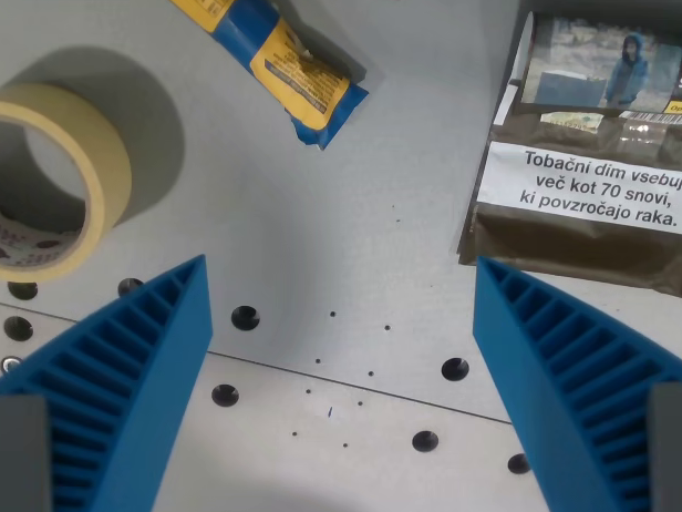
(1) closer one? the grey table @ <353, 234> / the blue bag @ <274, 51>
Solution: blue bag
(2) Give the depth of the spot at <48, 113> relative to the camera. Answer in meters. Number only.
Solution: 0.328
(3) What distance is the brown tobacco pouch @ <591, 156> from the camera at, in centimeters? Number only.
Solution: 37.3
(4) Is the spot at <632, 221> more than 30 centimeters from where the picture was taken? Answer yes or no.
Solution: yes
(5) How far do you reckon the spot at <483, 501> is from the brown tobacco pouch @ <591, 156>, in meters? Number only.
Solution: 0.258
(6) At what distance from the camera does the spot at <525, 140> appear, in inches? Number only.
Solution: 14.7
